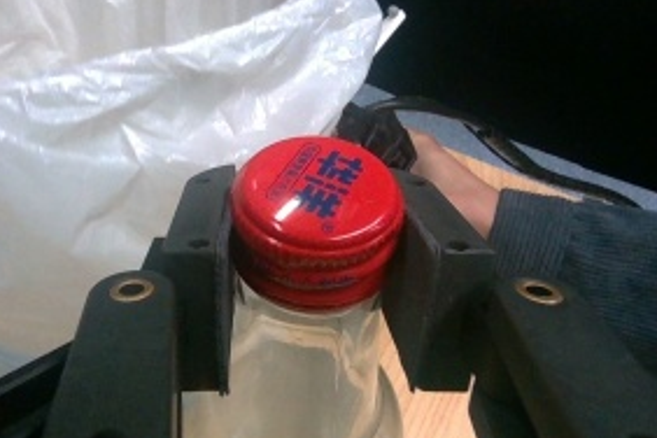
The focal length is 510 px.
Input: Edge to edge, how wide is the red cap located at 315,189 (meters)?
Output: That'd be about 0.029 m.
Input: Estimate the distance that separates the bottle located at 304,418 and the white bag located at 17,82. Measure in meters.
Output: That's roughly 0.107 m.
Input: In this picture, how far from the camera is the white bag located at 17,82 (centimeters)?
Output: Somewhere near 13.1 cm.
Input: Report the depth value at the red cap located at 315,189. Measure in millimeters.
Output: It's roughly 92 mm from the lens.
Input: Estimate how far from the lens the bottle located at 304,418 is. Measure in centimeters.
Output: I'd say 10.2 cm.
